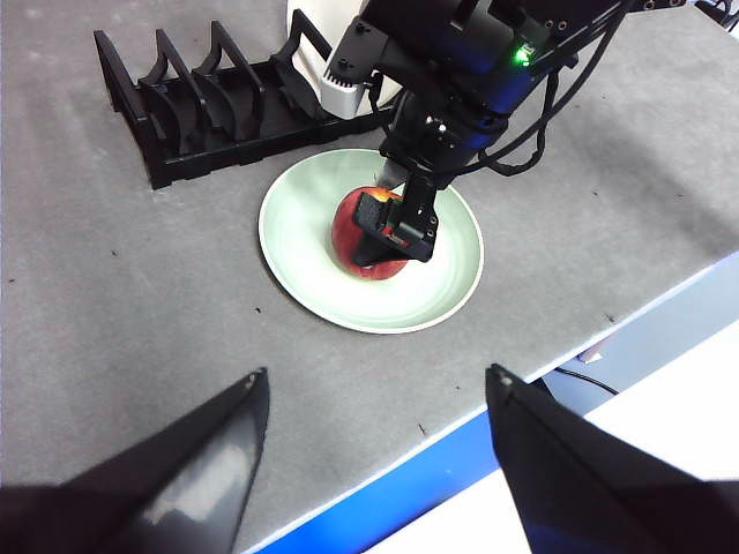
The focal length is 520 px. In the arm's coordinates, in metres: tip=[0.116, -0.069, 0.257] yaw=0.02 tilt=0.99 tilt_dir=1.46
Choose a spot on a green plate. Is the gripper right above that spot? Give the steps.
Green plate: pixel (424, 294)
Where the gripper would land: (301, 547)
Error right in the image ≈ 0.089 m
Error up in the image ≈ 0.197 m
Image right, in the arm's axes = (cos(yaw), sin(yaw)) = (cos(0.02), sin(0.02)) = (1.000, 0.020)
Image up, in the arm's axes = (-sin(yaw), cos(yaw)) = (-0.020, 1.000)
Move = error right × image right + error up × image up = 0.089 × (1.000, 0.020) + 0.197 × (-0.020, 1.000) = (0.085, 0.199) m
Target = tip + move = (0.116, -0.069) + (0.085, 0.199) = (0.201, 0.130) m
Distance to move = √(0.085² + 0.199²) = 0.216 m
Lined up (within 0.02 m)? 0.216 ≥ 0.02, so no
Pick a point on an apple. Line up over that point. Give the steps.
Apple: pixel (348, 233)
Where the gripper would land: (301, 547)
Error right in the image ≈ 0.014 m
Error up in the image ≈ 0.215 m
Image right, in the arm's axes = (cos(yaw), sin(yaw)) = (cos(0.02), sin(0.02)) = (1.000, 0.020)
Image up, in the arm's axes = (-sin(yaw), cos(yaw)) = (-0.020, 1.000)
Move = error right × image right + error up × image up = 0.014 × (1.000, 0.020) + 0.215 × (-0.020, 1.000) = (0.010, 0.215) m
Target = tip + move = (0.116, -0.069) + (0.010, 0.215) = (0.126, 0.146) m
Distance to move = √(0.010² + 0.215²) = 0.215 m
Already lined up (within 0.02 m)? 0.215 ≥ 0.02, so no
